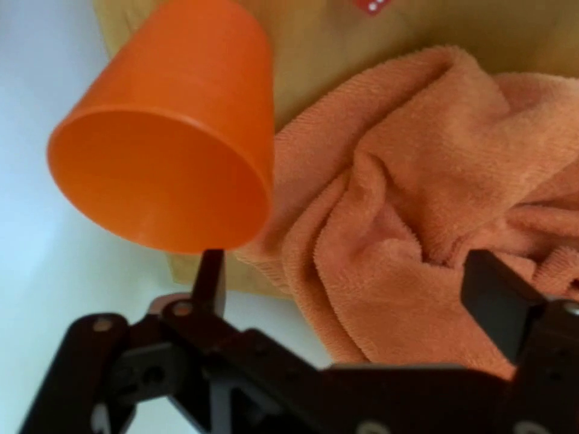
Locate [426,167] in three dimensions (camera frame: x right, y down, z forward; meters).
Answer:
(0.059, -0.022, 0.197)

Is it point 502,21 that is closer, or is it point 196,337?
point 196,337

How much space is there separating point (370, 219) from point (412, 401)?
14.3 centimetres

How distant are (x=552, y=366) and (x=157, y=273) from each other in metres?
0.351

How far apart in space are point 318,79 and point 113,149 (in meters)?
0.099

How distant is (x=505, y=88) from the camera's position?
0.191 metres

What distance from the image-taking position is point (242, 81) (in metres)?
0.149

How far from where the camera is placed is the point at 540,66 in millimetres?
194

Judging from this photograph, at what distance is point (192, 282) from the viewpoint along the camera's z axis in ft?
1.295

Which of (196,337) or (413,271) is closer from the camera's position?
(196,337)

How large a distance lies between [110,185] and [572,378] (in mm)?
154

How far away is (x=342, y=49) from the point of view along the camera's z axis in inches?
7.65

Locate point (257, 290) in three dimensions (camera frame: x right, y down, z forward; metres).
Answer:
(-0.029, 0.066, 0.392)

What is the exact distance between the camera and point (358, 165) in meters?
0.218

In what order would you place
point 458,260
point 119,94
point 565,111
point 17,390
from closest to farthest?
point 119,94, point 565,111, point 458,260, point 17,390

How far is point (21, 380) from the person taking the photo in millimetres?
387

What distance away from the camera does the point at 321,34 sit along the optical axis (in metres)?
0.189

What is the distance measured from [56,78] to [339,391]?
222 millimetres

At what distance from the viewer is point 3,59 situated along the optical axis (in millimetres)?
216

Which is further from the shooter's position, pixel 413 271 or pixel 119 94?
pixel 413 271

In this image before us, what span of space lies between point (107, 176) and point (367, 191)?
0.397 ft

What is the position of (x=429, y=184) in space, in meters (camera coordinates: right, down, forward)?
(0.063, -0.015, 0.206)

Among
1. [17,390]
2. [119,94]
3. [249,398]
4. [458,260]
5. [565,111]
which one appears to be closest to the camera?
[249,398]
